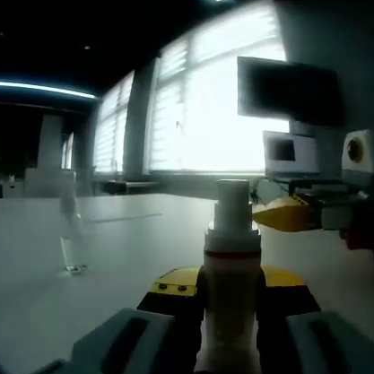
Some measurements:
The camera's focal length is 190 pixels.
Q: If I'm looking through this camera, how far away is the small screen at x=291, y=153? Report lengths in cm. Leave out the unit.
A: 87
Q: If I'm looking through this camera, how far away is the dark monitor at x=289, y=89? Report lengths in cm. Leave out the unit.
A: 79
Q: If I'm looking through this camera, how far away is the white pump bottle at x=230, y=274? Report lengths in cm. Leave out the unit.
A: 8
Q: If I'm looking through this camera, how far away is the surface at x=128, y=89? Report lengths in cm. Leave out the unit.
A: 296
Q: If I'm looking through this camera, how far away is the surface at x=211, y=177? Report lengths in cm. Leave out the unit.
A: 164
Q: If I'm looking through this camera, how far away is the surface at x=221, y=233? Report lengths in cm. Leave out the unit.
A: 9
